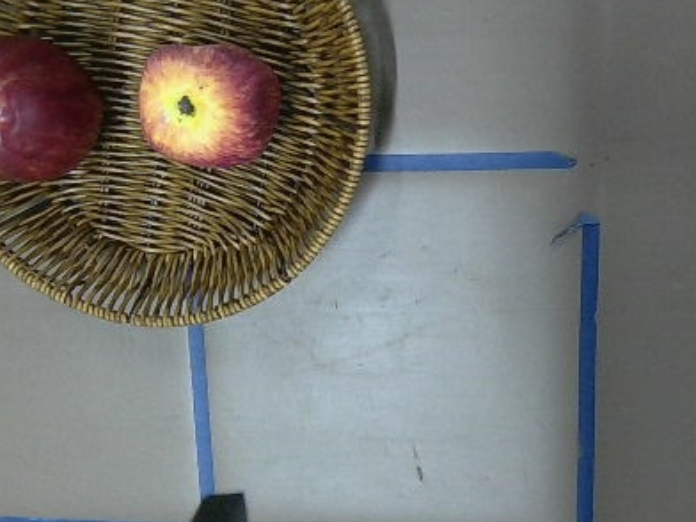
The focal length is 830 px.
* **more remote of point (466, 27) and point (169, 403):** Point (169, 403).
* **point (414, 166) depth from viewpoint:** 47.3 cm.
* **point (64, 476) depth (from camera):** 56.2 cm.
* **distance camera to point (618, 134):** 44.7 cm.
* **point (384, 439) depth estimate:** 51.5 cm.
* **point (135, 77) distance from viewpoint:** 48.6 cm.
